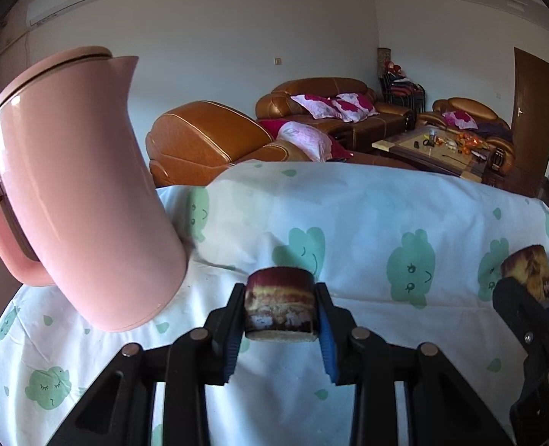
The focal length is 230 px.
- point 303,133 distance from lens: 1150 millimeters
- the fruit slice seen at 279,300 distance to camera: 93 millimeters
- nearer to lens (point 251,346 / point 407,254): point 251,346
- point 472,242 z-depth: 149 millimeters
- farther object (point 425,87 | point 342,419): point 425,87
